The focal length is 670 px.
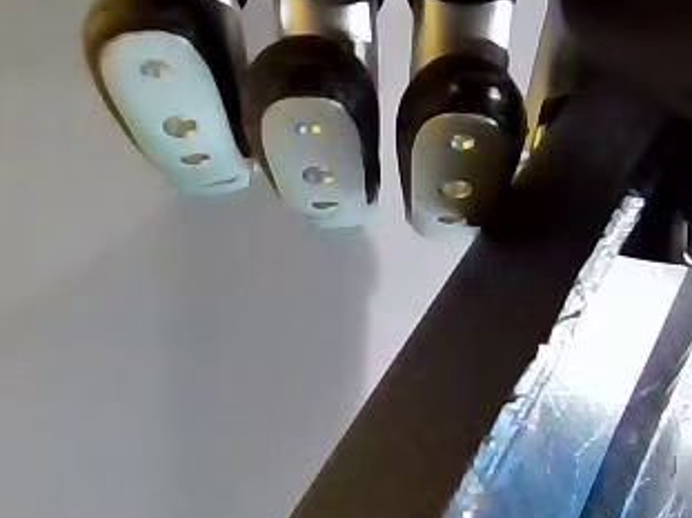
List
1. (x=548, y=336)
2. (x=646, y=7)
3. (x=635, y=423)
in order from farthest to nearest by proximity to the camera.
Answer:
(x=635, y=423), (x=548, y=336), (x=646, y=7)

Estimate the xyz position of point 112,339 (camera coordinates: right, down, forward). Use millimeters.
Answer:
(-196, 69, 637)

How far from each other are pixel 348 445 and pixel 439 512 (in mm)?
18

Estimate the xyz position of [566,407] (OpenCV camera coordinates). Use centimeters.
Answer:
(3.6, 2.5, 10.8)

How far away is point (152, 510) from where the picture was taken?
645 mm

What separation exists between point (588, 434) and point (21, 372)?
23.60 inches

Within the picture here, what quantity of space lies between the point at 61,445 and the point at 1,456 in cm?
4.3

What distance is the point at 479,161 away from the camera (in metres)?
0.101

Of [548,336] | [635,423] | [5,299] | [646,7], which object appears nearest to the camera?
[646,7]

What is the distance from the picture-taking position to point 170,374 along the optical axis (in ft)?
2.122

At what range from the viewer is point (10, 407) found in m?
0.624

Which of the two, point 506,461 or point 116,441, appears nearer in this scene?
point 506,461

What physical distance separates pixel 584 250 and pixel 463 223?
2.5cm

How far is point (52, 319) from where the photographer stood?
62.8cm

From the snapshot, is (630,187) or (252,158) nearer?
(630,187)

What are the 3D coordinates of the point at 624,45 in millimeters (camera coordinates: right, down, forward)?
(29, -22, 66)

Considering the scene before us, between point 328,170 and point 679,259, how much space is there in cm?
5.8

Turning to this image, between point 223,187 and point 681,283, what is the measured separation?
0.292 feet

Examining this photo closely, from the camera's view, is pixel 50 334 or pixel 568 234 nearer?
pixel 568 234

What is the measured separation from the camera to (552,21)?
9.2 centimetres

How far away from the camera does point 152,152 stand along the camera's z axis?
0.383 feet

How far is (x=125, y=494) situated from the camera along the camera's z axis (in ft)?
2.103

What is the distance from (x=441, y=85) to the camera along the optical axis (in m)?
0.097
